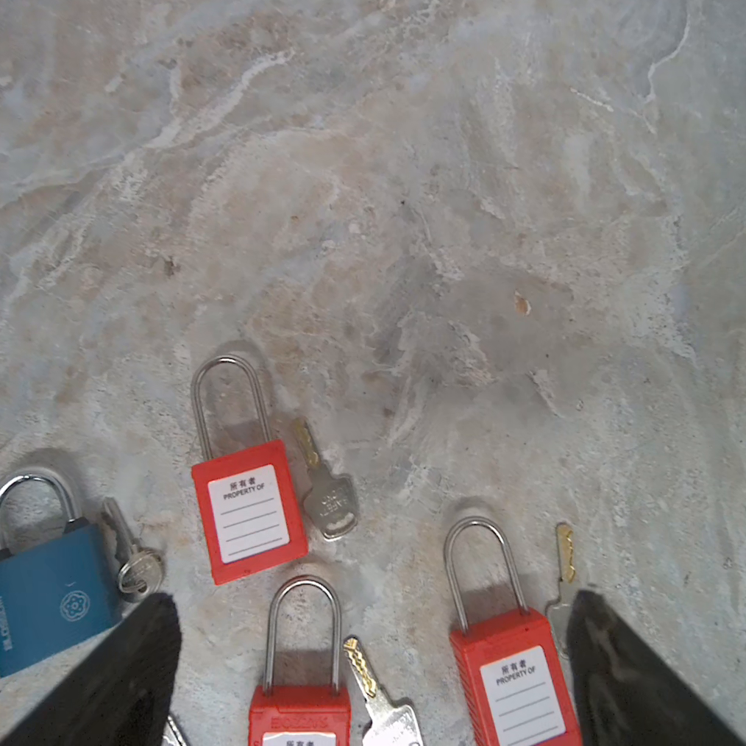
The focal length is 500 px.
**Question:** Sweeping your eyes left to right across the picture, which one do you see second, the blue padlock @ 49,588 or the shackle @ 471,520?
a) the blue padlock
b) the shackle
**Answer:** b

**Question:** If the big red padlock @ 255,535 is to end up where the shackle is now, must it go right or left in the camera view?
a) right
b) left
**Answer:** a

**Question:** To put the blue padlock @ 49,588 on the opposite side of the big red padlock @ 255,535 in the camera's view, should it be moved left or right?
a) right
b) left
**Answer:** a

